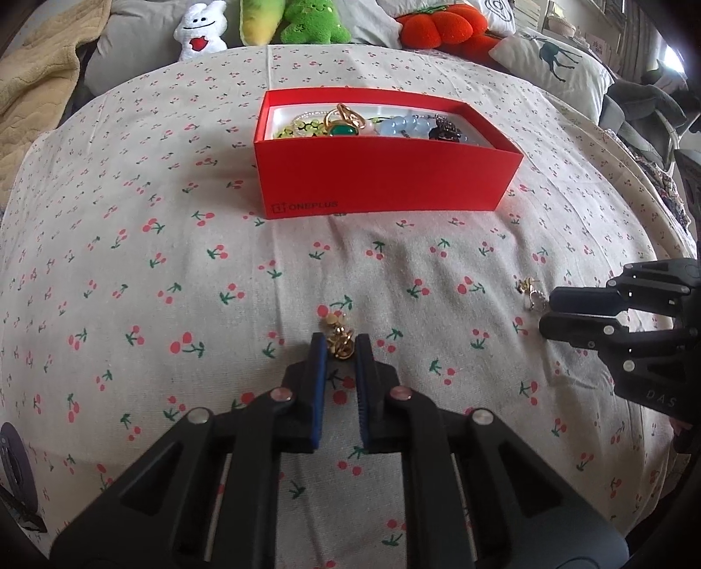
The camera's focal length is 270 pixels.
- Please verify whether the lens is less than 0.2 m from the spot at pixel (196, 225). Answer yes or no.
- yes
- Estimate the distance that separates the spot at pixel (249, 379) and the spot at pixel (196, 225).
- 0.099 m
- What's the depth of the spot at pixel (393, 296) in this frame?
- 0.138 m
- The spot at pixel (316, 125) and the spot at pixel (433, 417): which of them is farther from the lens?
- the spot at pixel (316, 125)
- Given 0.2 m, is the spot at pixel (249, 379) nearer the camera than that? Answer yes or no.
- yes
